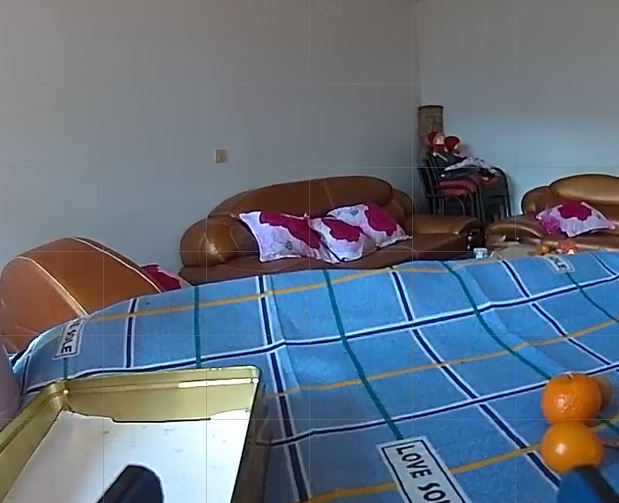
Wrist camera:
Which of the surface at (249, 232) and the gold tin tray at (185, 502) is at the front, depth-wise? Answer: The gold tin tray at (185, 502) is in front.
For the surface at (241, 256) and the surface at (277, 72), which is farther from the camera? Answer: The more distant is the surface at (277, 72).
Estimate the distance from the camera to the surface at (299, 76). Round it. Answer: It's roughly 3.5 m from the lens.
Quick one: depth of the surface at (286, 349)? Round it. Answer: I'd estimate 0.5 m.
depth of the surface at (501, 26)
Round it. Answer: 4.0 m or so.
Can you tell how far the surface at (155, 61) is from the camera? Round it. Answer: It's about 2.7 m away.
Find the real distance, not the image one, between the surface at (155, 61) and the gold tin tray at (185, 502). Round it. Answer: I get 2.9 m.
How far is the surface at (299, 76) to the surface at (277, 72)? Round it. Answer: I'd say 0.2 m.
